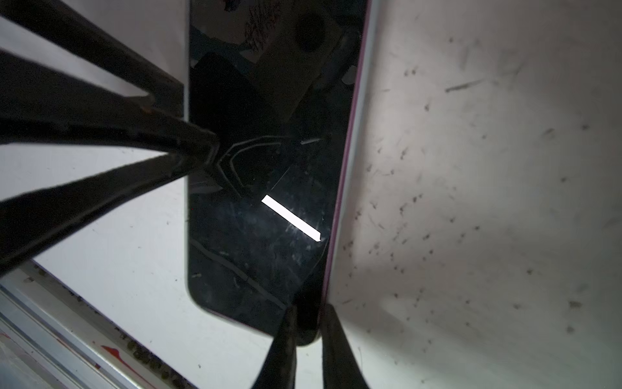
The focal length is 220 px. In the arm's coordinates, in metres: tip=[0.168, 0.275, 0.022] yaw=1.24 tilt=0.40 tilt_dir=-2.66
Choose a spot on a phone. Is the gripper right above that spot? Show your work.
Phone: at (275, 53)
Spot straight below the gripper: (309, 312)
Gap right in the picture ≈ -0.014 m
Gap up in the picture ≈ 0.098 m
Picture right, in the arm's axes = (cos(yaw), sin(yaw)) = (cos(1.24), sin(1.24)) = (0.325, 0.946)
Picture up, in the arm's axes = (-sin(yaw), cos(yaw)) = (-0.946, 0.325)
Move = gap right × picture right + gap up × picture up = -0.014 × (0.325, 0.946) + 0.098 × (-0.946, 0.325) = (-0.097, 0.019) m
Goal = tip + move = (0.168, 0.275) + (-0.097, 0.019) = (0.071, 0.294) m
Distance to move = √((-0.097)² + 0.019²) = 0.099 m
Lined up (within 0.02 m)? 0.099 ≥ 0.02, so no
